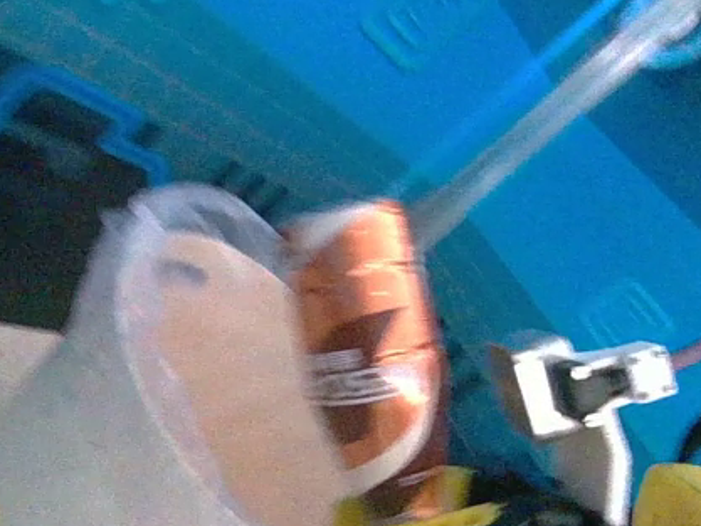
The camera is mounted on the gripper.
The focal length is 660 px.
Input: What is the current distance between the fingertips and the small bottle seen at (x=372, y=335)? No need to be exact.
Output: Roughly 16 cm.
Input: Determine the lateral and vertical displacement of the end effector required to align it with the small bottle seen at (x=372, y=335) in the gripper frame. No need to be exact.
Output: Right by 2 cm; down by 7 cm.
